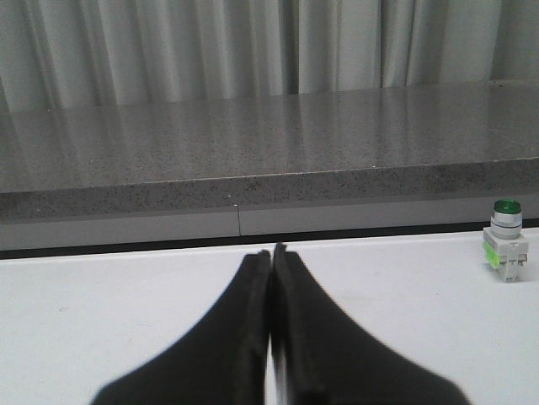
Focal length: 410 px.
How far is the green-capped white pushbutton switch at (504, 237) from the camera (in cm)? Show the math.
True span ≈ 8.5 cm
Opposite edges: (496, 200), (513, 280)
Span in the image = √((513 - 496)² + (280 - 200)²) = 82 px
Depth = focal length × true span / span in the image = 410 × 8.5 / 82 = 42.5 cm
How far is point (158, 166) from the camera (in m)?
0.573
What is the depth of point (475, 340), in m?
0.360
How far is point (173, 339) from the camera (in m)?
0.387
